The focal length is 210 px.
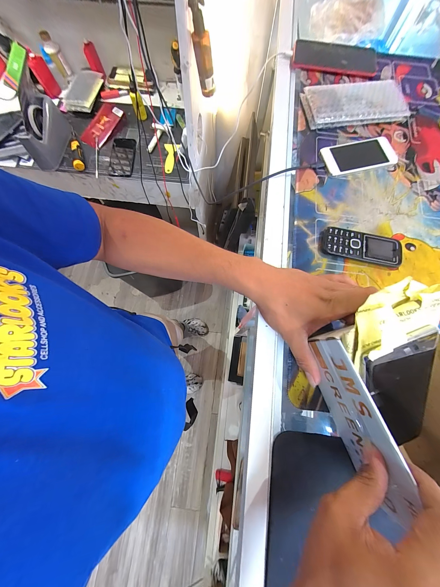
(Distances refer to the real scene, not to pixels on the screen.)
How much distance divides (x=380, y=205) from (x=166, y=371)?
42.8cm

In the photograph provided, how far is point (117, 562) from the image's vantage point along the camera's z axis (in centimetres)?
104.8

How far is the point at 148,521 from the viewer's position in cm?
108.1

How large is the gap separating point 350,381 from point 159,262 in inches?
9.81

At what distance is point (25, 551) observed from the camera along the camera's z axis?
0.364 ft

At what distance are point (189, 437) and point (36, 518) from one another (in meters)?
1.233

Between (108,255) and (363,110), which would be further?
(363,110)

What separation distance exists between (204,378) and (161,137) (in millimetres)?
1169

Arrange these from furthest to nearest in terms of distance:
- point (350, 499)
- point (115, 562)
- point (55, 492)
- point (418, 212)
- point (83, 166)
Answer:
point (115, 562) > point (83, 166) > point (418, 212) > point (350, 499) > point (55, 492)

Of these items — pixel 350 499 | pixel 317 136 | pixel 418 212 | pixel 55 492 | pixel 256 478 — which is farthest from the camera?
pixel 317 136

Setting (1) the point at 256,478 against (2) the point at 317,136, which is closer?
(1) the point at 256,478

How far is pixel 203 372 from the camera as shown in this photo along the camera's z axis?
1.247 metres

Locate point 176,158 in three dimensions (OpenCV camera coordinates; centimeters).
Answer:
(-13.9, -42.9, 66.7)

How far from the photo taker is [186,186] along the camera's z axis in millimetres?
691

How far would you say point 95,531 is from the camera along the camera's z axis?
15.0 cm

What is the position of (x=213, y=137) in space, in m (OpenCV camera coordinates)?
(-0.029, -0.729, 0.987)

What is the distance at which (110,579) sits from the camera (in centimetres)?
99.5

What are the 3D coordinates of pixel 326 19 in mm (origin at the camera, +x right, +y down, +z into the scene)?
(219, -564, 434)

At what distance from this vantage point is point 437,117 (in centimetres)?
40.0

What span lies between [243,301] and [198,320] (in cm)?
42.0

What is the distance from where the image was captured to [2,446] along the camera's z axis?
0.113m

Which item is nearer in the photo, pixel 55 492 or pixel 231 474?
pixel 55 492

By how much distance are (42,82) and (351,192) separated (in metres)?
1.101
